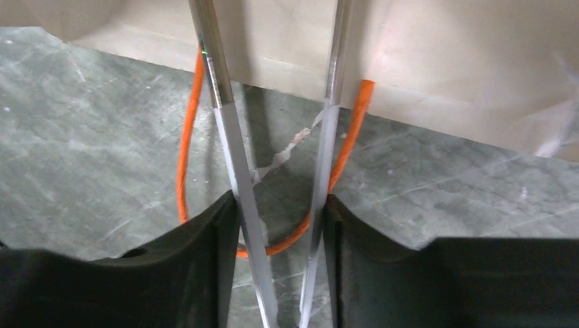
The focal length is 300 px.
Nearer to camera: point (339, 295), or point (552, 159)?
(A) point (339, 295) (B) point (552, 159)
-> A
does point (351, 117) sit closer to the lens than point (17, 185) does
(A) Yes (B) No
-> A
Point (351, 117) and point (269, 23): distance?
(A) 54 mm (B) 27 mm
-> A
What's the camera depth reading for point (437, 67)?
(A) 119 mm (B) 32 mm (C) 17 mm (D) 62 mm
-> A
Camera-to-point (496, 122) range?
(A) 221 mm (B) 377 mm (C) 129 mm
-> C
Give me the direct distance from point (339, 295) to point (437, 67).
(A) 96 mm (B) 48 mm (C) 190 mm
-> A
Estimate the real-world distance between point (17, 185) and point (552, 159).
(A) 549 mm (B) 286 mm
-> B
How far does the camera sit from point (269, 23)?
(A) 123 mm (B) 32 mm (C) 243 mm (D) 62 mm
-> A
